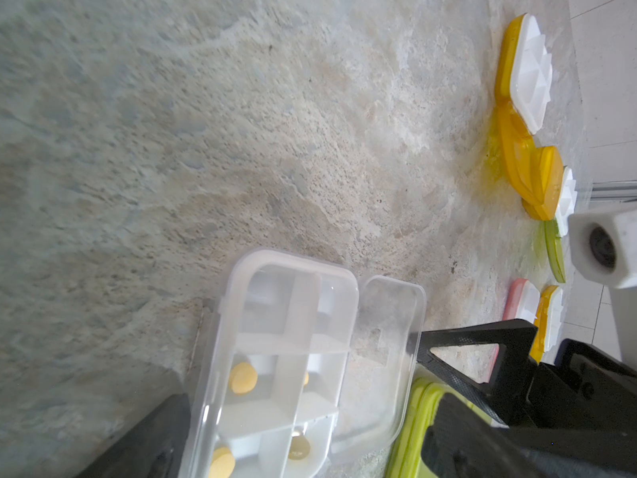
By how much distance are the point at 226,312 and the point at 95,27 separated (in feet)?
0.283

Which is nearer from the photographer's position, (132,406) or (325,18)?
(132,406)

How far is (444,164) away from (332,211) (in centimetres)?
11.1

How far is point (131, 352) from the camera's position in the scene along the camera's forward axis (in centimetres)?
8.0

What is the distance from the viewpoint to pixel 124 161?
0.077 m

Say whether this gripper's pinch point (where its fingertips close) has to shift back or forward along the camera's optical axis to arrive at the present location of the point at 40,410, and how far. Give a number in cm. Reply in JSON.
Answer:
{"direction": "back", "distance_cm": 2.6}

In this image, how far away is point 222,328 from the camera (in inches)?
3.83

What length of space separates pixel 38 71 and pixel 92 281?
0.051m

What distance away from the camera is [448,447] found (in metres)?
0.084

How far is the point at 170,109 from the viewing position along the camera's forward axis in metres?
0.084

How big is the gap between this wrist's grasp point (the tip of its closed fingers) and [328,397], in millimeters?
39

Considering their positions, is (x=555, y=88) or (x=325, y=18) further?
(x=555, y=88)

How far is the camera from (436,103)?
0.182 m

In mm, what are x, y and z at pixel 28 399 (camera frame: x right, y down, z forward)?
(-76, 39, 65)

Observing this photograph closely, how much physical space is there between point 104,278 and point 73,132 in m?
0.037

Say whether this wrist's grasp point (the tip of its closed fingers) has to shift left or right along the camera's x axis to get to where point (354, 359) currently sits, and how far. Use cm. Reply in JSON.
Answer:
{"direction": "right", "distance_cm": 2.3}

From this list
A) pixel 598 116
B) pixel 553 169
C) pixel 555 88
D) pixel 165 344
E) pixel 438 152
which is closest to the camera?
pixel 165 344

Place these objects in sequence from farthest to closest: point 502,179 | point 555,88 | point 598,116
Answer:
point 598,116
point 555,88
point 502,179

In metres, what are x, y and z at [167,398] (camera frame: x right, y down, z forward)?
(-0.051, 0.050, 0.087)

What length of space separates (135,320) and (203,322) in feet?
0.068

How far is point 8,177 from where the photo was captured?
0.206ft

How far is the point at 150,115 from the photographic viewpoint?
8.0cm

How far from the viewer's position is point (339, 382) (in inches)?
5.15

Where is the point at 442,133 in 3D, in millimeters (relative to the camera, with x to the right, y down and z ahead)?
(85, -68, 190)

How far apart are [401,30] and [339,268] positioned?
12.8 cm

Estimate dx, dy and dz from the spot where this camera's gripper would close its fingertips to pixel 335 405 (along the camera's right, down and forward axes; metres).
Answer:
(0.010, 0.021, 0.033)

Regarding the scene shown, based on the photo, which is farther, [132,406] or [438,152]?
[438,152]
